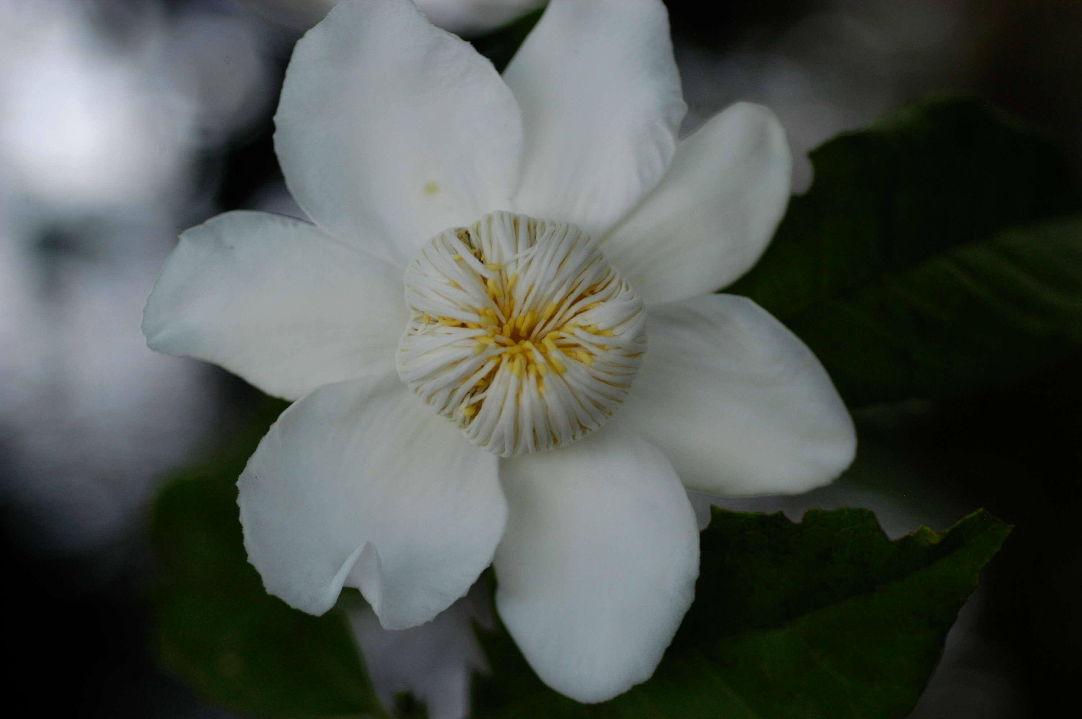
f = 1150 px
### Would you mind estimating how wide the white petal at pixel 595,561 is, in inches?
approx. 0.8 in

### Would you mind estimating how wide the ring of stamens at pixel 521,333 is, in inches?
approx. 1.0 in

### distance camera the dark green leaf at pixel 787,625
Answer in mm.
approx. 120 mm

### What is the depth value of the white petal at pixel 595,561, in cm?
approx. 11.6 cm

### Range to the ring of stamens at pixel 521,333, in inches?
approx. 4.4 in

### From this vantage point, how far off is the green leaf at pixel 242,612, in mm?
approx. 166 mm

